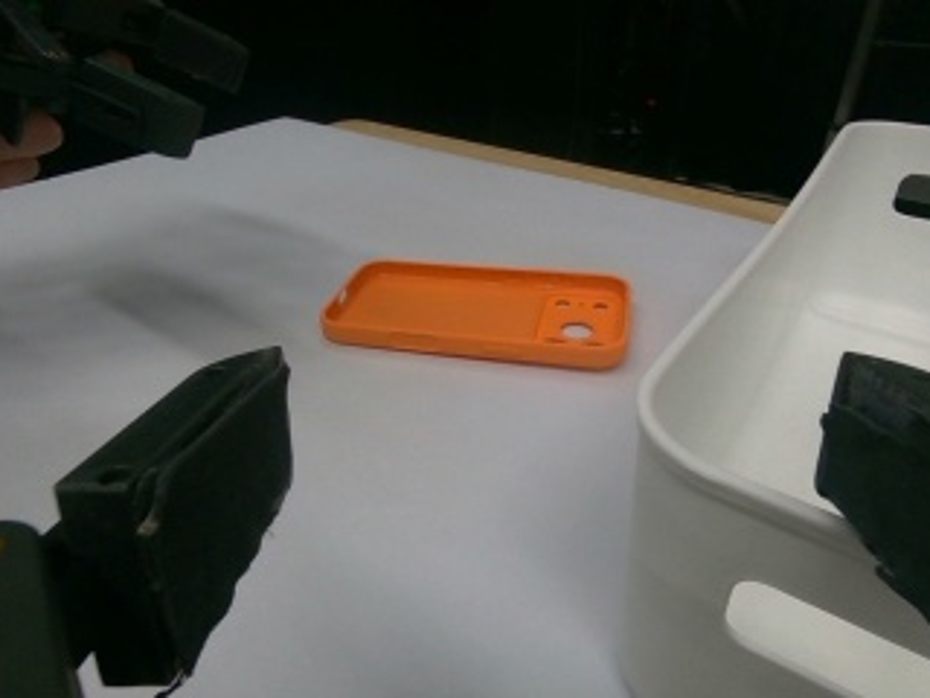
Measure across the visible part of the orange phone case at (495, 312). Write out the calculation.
Real size ≈ 15.5 cm
Opposite edges: (333, 299), (629, 324)
Size in the image = √((629 - 333)² + (324 - 299)²) = 297 px
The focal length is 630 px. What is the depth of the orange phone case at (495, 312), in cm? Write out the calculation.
Depth = focal length · real size / size in the image = 630 · 15.5 / 297 = 32.9 cm
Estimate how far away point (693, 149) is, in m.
1.961
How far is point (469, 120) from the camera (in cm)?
163.4
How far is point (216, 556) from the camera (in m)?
0.072
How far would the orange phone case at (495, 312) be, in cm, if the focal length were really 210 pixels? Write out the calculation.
Depth = focal length · real size / size in the image = 210 · 15.5 / 297 = 11.0 cm
